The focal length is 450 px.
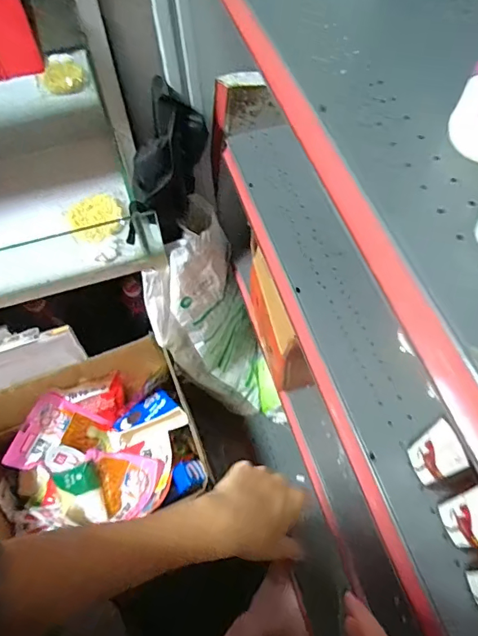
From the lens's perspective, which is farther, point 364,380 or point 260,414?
point 260,414

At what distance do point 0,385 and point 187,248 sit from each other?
0.56m

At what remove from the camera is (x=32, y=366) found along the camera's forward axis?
1046 millimetres

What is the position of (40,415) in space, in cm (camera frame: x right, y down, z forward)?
(-50.4, 24.7, 114.2)

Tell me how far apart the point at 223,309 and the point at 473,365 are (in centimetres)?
84.2

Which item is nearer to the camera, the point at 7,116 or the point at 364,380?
the point at 364,380

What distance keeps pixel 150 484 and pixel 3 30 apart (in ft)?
2.99

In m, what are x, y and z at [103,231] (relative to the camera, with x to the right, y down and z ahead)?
(-0.281, -0.180, 0.932)

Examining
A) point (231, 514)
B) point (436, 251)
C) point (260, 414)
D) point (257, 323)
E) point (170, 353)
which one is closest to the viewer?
point (436, 251)

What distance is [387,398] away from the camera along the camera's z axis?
54.1 cm

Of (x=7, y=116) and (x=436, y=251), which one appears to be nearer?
(x=436, y=251)

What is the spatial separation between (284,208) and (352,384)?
29.9 cm

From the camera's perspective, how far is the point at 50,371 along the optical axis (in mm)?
1072

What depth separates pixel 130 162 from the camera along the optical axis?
903 mm

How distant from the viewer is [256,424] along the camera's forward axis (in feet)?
4.11

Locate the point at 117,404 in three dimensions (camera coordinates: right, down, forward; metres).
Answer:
(-0.334, 0.239, 1.235)

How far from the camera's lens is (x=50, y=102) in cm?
123.1

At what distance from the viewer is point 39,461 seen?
1.17 metres

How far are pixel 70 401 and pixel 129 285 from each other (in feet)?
1.11

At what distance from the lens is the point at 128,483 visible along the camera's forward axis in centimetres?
108.7

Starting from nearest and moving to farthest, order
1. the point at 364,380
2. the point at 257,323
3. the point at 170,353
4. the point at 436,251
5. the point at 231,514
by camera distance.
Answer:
the point at 436,251, the point at 231,514, the point at 364,380, the point at 257,323, the point at 170,353

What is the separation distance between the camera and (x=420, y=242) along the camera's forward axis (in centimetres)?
30.8

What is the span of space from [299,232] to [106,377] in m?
0.72
